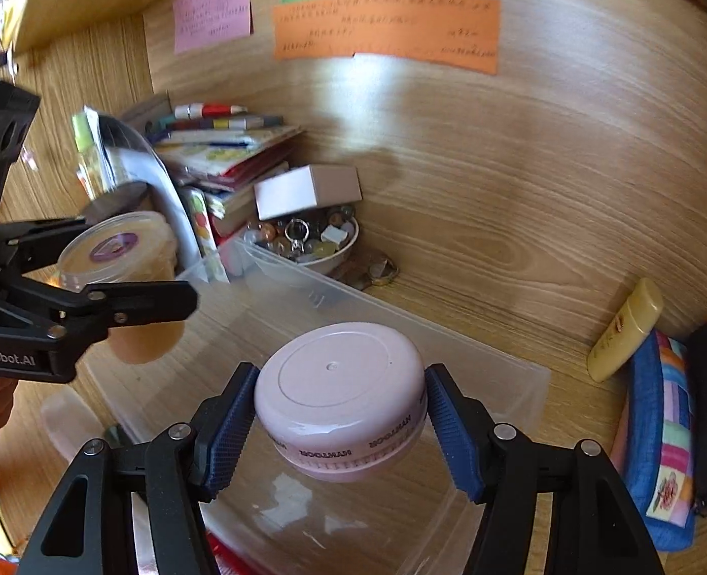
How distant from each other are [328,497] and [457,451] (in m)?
0.139

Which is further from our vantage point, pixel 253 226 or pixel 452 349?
pixel 253 226

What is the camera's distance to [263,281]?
315 millimetres

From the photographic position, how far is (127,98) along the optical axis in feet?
1.012

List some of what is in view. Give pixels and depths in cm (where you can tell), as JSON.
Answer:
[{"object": "striped pouch", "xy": [664, 442]}, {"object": "yellow tube", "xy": [626, 330]}, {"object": "pink round jar", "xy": [339, 386], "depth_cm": 9.4}]

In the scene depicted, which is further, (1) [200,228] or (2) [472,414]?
(1) [200,228]

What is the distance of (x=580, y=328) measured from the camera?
0.254m

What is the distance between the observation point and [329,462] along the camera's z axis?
0.084 meters

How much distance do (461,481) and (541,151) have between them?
231 millimetres

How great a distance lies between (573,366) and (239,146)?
371 mm

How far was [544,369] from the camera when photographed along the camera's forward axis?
0.497ft

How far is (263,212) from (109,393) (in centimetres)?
22.7

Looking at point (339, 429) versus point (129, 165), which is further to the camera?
point (129, 165)

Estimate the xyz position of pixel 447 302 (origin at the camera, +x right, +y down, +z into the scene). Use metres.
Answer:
(0.093, 0.015, 0.301)

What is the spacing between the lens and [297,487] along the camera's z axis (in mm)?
174

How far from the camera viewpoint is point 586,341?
25.4 centimetres

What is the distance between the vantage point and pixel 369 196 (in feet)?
0.985

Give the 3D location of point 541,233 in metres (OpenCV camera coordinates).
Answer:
(0.161, -0.047, 0.231)
